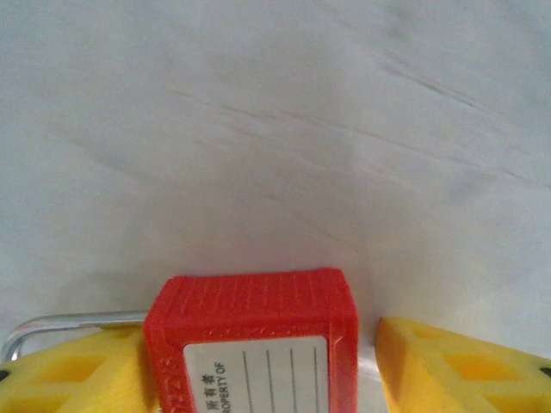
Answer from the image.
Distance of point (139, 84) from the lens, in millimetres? Approximately 75 millimetres.
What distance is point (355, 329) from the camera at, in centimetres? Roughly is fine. Approximately 7 centimetres.
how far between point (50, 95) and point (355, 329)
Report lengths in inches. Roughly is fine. Approximately 3 inches.
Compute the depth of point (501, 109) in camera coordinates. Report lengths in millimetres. Approximately 76 millimetres.
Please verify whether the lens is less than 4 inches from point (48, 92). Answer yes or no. Yes.
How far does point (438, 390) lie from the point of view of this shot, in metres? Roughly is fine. Approximately 0.06 metres.
